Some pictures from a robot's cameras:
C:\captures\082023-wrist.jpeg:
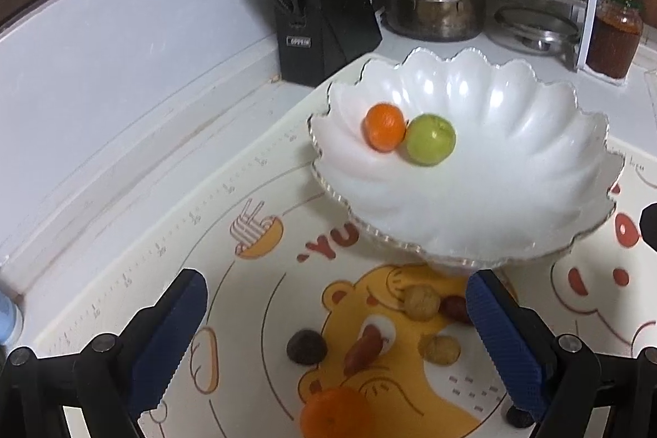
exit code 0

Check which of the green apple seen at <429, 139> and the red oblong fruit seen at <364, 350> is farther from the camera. green apple
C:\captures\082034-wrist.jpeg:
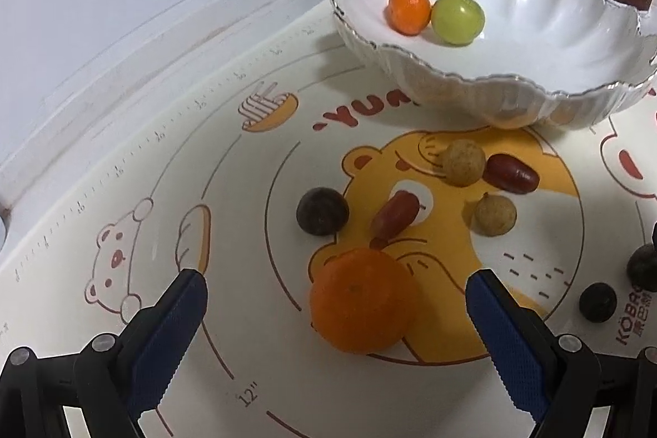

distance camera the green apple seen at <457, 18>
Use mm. 254
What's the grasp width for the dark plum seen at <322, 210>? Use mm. 28
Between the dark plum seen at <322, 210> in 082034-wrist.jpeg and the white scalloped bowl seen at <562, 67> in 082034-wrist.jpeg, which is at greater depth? white scalloped bowl
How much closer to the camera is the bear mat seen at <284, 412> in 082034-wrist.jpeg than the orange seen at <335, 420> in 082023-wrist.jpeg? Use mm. 30
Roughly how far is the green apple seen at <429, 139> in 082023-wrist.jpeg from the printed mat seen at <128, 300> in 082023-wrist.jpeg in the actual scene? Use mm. 322
